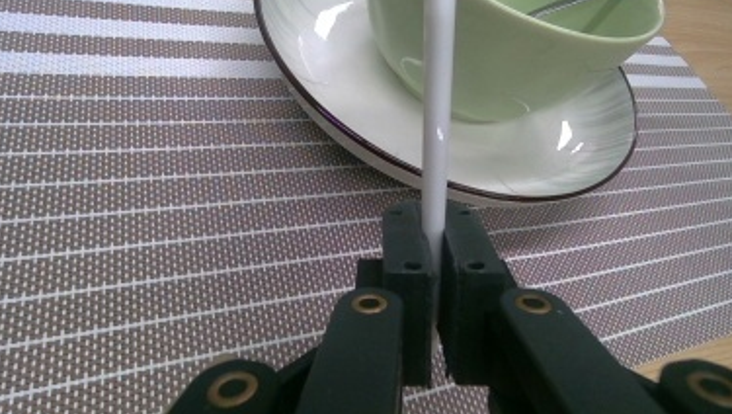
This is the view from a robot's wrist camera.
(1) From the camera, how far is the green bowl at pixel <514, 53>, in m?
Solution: Around 0.14 m.
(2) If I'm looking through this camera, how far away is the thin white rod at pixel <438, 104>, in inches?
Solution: Around 3 in.
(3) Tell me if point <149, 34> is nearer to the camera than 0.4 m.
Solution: Yes.
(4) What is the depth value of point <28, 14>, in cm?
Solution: Around 17 cm.
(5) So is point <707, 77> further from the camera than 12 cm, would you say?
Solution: Yes.
